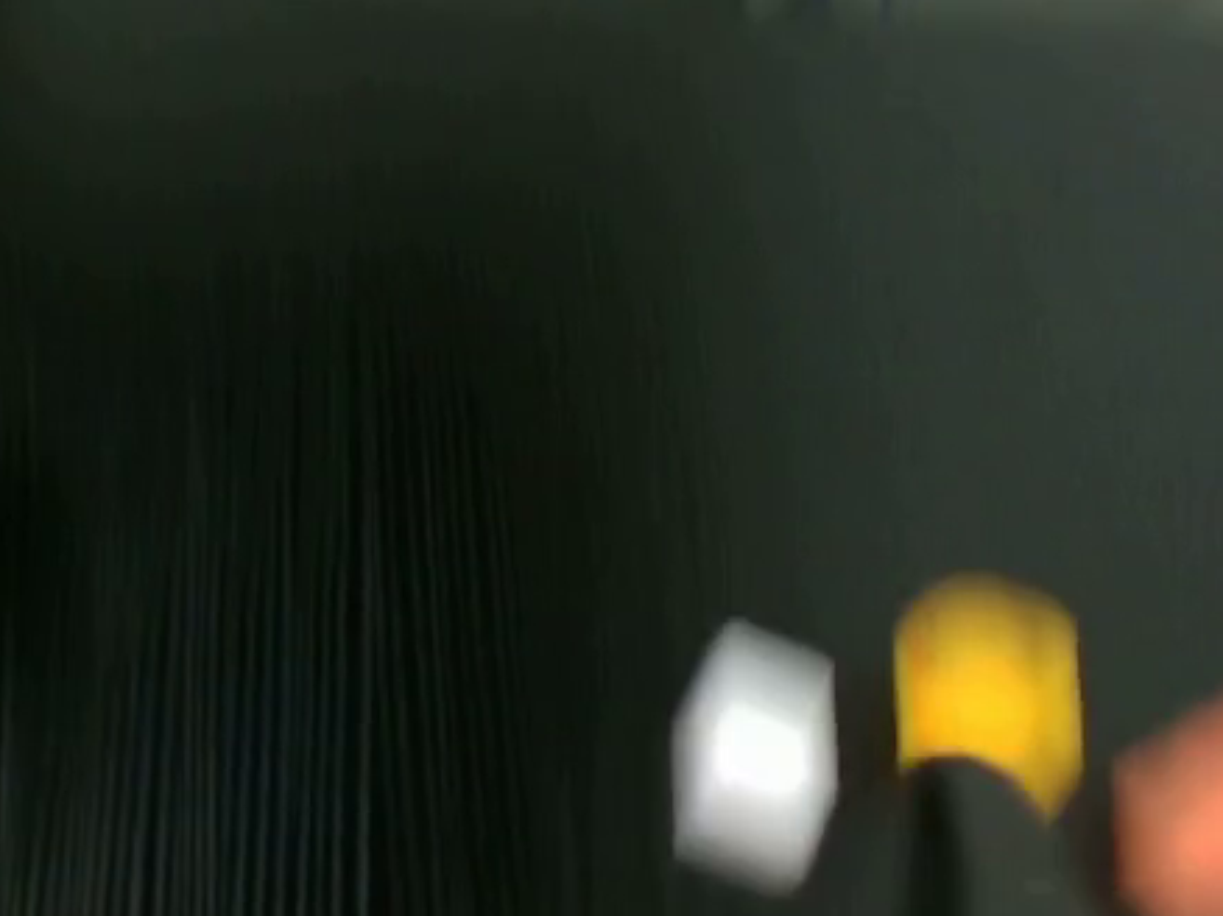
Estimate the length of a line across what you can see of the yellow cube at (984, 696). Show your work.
Real span ≈ 5.9 cm
Opposite edges: (897, 696), (1079, 696)
Span in pixels = 1079 - 897 = 182 px
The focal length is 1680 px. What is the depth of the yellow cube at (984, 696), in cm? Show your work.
Depth = focal length · real span / span in pixels = 1680 · 5.9 / 182 = 54.5 cm
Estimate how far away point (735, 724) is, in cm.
51.0
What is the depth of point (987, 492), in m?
0.553
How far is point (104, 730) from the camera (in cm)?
49.0
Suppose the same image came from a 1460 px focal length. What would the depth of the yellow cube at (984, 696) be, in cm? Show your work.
Depth = focal length · real span / span in pixels = 1460 · 5.9 / 182 = 47.3 cm
